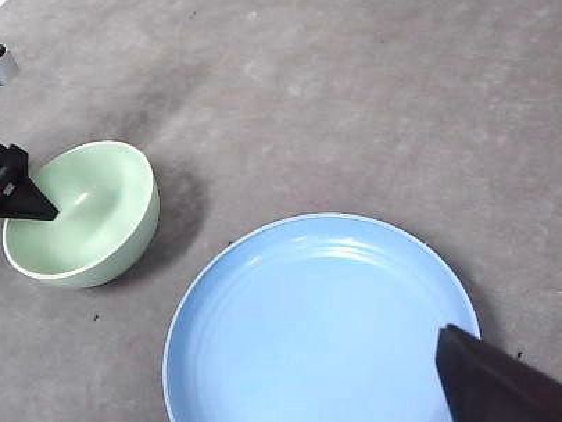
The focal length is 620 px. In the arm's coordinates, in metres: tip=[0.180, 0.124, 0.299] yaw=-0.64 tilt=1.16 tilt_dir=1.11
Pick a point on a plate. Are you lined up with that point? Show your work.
Plate: pixel (321, 367)
Spot straight below the gripper: below the image
Gap right in the image ≈ -0.030 m
Gap up in the image ≈ 0.132 m
Image right, in the arm's axes = (cos(yaw), sin(yaw)) = (cos(-0.64), sin(-0.64)) = (0.802, -0.597)
Image up, in the arm's axes = (-sin(yaw), cos(yaw)) = (0.597, 0.802)
Move = gap right · image right + gap up · image up = -0.030 · (0.802, -0.597) + 0.132 · (0.597, 0.802) = (0.055, 0.124) m
Target = tip + move = (0.180, 0.124) + (0.055, 0.124) = (0.235, 0.248) m
Distance to move = √(0.055² + 0.124²) = 0.136 m
Lined up (within 0.02 m)? 0.136 ≥ 0.02, so no
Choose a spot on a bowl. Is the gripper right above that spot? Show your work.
Bowl: pixel (92, 220)
Spot straight below the gripper: below the image
Gap right in the image ≈ -0.213 m
Gap up in the image ≈ 0.303 m
Image right, in the arm's axes = (cos(yaw), sin(yaw)) = (cos(-0.64), sin(-0.64)) = (0.802, -0.597)
Image up, in the arm's axes = (-sin(yaw), cos(yaw)) = (0.597, 0.802)
Move = gap right · image right + gap up · image up = -0.213 · (0.802, -0.597) + 0.303 · (0.597, 0.802) = (0.010, 0.370) m
Target = tip + move = (0.180, 0.124) + (0.010, 0.370) = (0.190, 0.494) m
Distance to move = √(0.010² + 0.370²) = 0.370 m
Lined up (within 0.02 m)? 0.370 ≥ 0.02, so no
